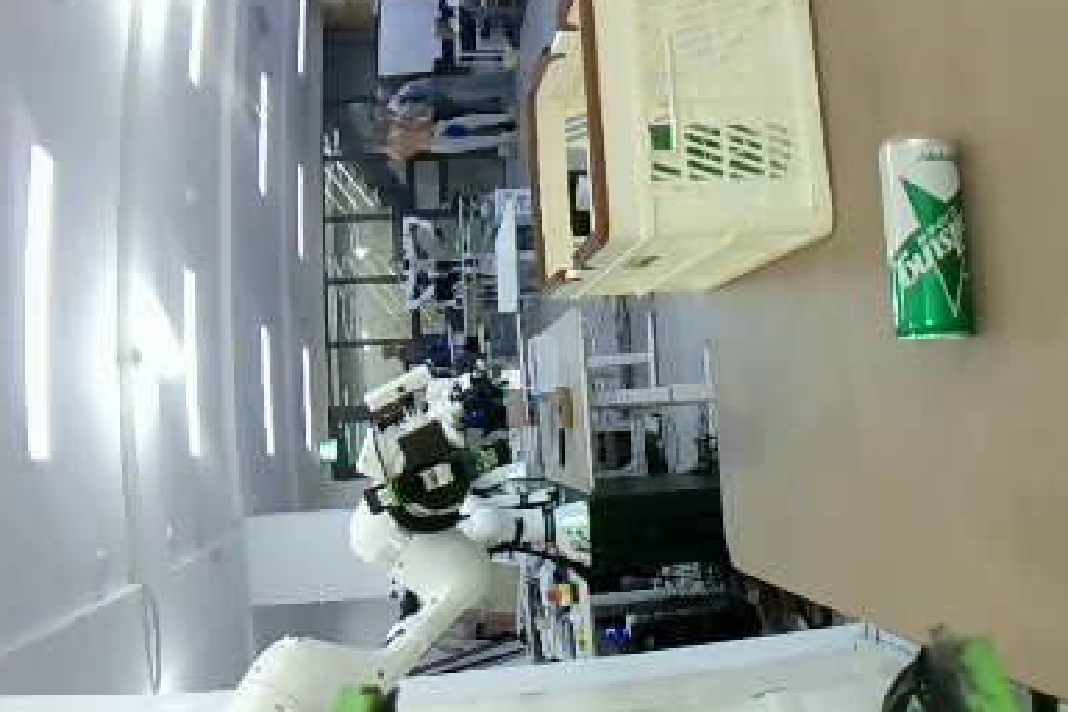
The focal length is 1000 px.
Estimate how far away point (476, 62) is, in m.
5.33
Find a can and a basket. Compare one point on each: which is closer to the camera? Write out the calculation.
Can: pixel (919, 168), depth ≈ 61.7 cm
Basket: pixel (671, 98), depth ≈ 79.2 cm
Comparison: 61.7 < 79.2
Answer: can
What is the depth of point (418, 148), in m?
5.25
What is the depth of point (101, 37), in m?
3.31
